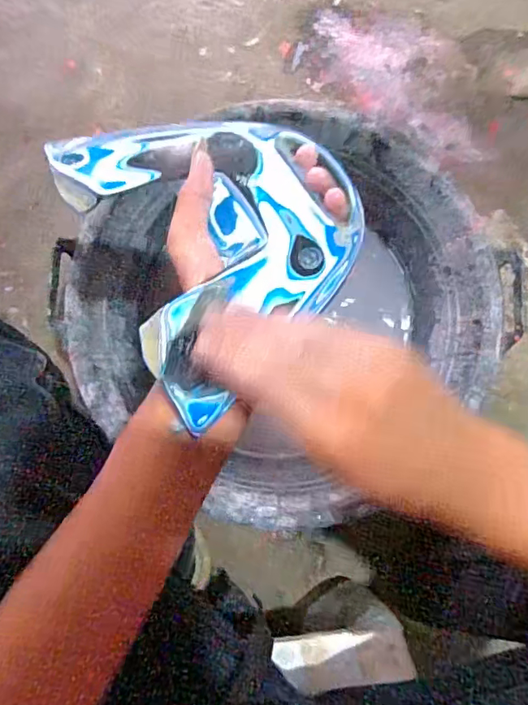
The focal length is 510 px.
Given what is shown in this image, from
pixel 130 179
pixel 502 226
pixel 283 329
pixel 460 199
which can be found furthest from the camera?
pixel 502 226

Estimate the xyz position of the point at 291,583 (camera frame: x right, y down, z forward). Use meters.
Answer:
(0.032, 0.280, 0.653)

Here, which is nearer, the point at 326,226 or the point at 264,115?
the point at 326,226

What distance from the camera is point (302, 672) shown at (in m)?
0.522

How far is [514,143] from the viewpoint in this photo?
810 millimetres

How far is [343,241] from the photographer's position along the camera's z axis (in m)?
0.327

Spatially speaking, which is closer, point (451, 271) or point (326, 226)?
point (326, 226)

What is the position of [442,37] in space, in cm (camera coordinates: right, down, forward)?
(29.3, -52.0, 82.5)

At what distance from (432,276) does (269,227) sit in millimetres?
376

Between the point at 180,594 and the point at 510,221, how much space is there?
0.702m

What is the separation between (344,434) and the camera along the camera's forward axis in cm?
24.4

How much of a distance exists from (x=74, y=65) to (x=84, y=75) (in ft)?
0.082

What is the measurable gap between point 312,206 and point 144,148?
119mm

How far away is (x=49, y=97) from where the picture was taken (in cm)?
76.5

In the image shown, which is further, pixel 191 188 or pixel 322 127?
pixel 322 127

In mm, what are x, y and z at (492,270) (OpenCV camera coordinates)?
(248, -92, 565)

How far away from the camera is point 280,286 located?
30.7cm

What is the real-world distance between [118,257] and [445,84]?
608 mm

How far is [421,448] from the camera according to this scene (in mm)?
255

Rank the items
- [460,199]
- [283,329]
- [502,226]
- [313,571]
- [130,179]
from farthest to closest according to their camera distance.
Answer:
[502,226], [313,571], [460,199], [130,179], [283,329]

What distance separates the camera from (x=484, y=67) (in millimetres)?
821

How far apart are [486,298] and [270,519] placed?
328 mm

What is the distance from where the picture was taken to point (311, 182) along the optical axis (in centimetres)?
32.9
